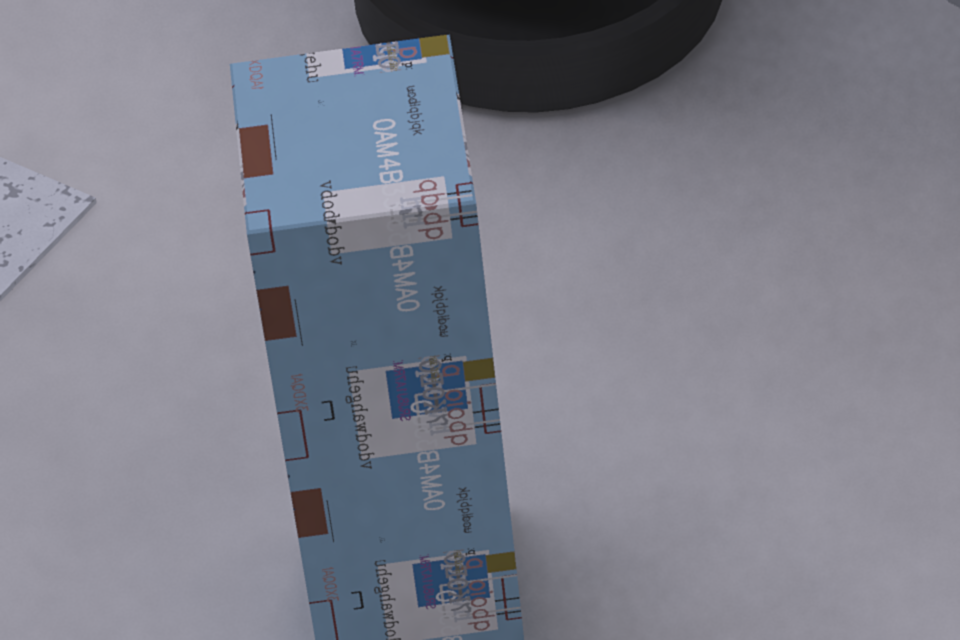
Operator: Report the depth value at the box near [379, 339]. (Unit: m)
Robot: 1.15 m
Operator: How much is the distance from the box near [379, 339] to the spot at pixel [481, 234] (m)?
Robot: 0.26 m
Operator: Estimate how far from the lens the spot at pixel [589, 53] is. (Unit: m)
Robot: 1.43 m
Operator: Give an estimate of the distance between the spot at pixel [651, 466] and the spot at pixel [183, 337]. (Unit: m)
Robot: 0.18 m
